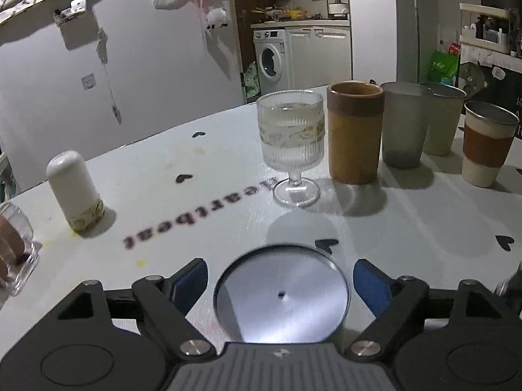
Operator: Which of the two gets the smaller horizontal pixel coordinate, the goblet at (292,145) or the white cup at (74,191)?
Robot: The white cup.
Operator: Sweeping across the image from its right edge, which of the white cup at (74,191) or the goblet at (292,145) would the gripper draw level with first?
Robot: The goblet.
